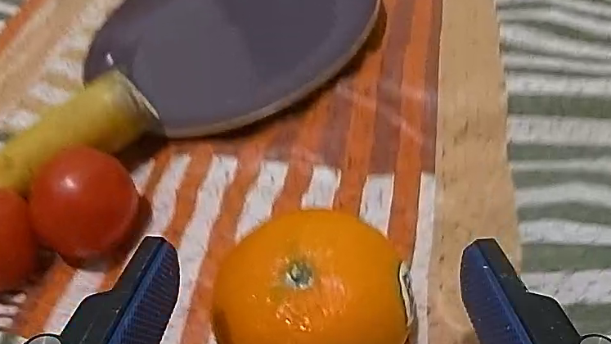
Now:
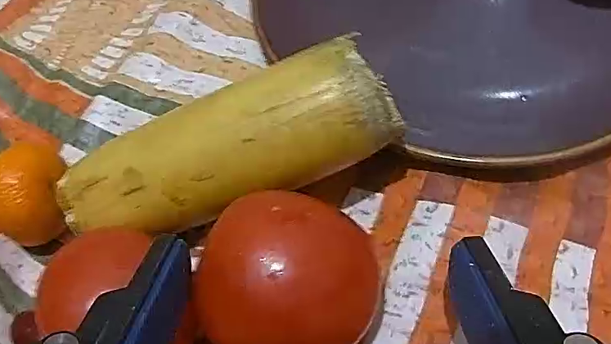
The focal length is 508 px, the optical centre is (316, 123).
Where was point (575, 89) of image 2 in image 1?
[287, 76]
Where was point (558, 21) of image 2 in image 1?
[286, 39]
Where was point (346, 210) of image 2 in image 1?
[132, 172]
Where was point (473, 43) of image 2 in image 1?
[224, 66]
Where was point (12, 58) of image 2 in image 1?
out of view
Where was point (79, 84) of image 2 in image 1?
out of view
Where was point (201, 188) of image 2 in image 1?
[40, 161]
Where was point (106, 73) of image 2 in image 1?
out of view
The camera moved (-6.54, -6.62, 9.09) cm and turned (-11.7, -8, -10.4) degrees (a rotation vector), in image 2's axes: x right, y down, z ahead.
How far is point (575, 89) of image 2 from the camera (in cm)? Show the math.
Match in image 1: (287, 76)
Lens distortion: too large to triangulate
Depth by eye ≈ 17.1 cm
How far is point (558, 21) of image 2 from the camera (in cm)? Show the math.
Match in image 1: (286, 39)
Lens distortion: too large to triangulate
Depth by eye ≈ 19.6 cm
